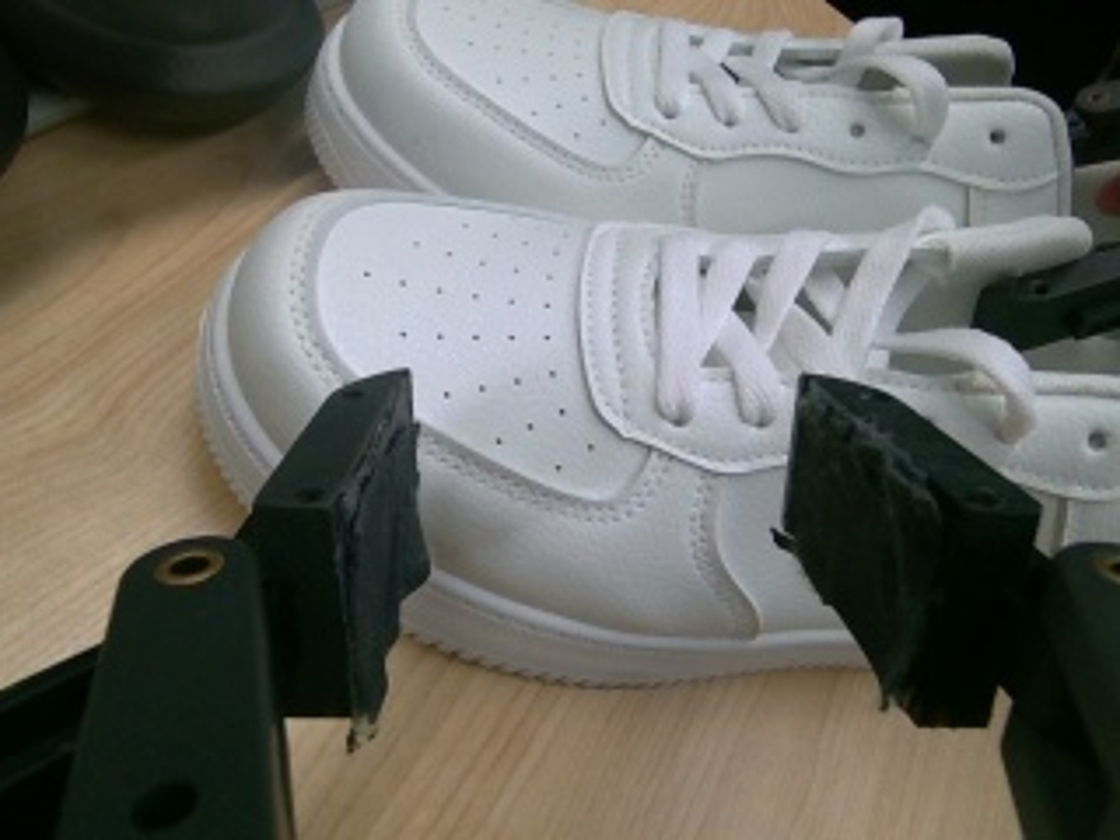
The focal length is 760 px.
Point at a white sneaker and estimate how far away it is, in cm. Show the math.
Location: (558, 106)
Edge pixels: (309, 95), (1064, 142)
Size in the image = √((1064 − 309)² + (142 − 95)²) = 756 px
Actual size ≈ 20.2 cm
Depth = focal length × actual size / size in the image = 760 × 20.2 / 756 = 20.3 cm
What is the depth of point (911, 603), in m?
0.076
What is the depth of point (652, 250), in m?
0.165
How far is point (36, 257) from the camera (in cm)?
19.0
